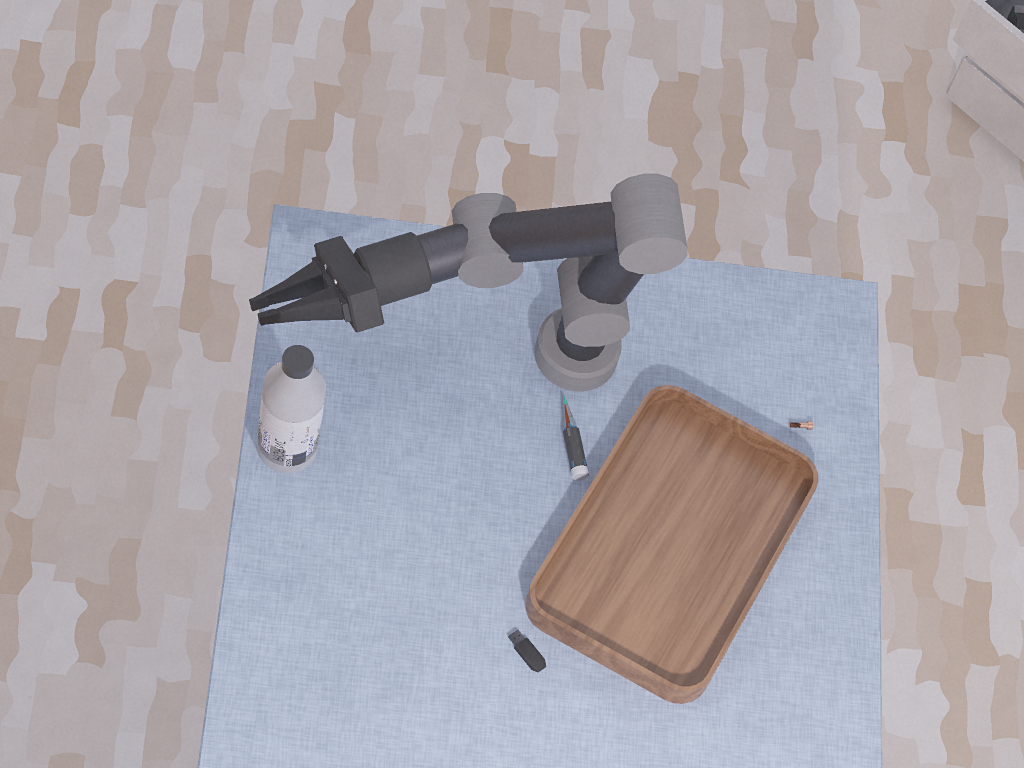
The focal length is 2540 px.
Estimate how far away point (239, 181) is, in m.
3.644
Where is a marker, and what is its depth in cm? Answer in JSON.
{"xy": [574, 445], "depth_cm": 256.7}
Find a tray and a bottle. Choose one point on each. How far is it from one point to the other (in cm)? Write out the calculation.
Tray: at (672, 543), depth ≈ 254.3 cm
Bottle: at (291, 412), depth ≈ 242.1 cm
Offset across the image ≈ 39.3 cm
Depth offset = 254.3 - 242.1 = 12.2 cm
Distance = √(offset across the image² + depth offset²) = √(39.3² + 12.2²) = 41.2 cm
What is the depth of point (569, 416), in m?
2.587
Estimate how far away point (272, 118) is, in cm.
370.6
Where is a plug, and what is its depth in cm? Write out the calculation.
Location: (527, 651)
Edges: (513, 633), (541, 669)
Size in pixels = √((541 - 513)² + (669 - 633)²) = 46 px
Real size ≈ 4.5 cm
Depth = focal length · real size / size in pixels = 2540 · 4.5 / 46 = 248.5 cm
